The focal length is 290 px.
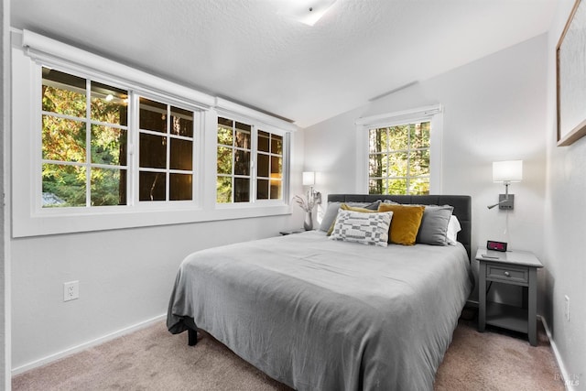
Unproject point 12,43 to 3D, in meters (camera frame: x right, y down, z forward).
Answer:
(-1.76, -0.95, 1.80)

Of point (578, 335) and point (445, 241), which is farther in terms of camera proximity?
point (445, 241)

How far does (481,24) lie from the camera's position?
2.37m

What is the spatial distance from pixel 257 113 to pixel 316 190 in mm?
1383

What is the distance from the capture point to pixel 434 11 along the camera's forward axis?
2.14m

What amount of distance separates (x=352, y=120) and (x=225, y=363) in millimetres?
3112

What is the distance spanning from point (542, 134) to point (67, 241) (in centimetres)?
400

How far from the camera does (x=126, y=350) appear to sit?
208 cm

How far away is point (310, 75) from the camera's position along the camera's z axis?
2889mm

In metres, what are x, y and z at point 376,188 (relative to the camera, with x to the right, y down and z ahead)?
(1.08, -0.09, 3.68)

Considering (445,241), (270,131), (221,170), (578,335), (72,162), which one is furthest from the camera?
(270,131)

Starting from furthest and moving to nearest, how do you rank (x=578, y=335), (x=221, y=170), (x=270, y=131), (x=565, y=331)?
1. (x=270, y=131)
2. (x=221, y=170)
3. (x=565, y=331)
4. (x=578, y=335)

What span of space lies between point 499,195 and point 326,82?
2052 millimetres

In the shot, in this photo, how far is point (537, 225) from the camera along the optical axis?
8.52ft

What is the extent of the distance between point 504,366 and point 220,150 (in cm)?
305

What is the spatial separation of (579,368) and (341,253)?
53.8 inches

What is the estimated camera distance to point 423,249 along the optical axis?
2287mm

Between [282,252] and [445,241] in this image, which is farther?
[445,241]

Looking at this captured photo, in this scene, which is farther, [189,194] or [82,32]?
[189,194]

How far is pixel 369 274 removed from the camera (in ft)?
5.21

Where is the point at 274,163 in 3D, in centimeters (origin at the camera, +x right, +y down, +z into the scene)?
(-26, -45, 400)

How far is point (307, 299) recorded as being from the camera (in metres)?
1.38

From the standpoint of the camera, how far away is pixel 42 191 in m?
1.97
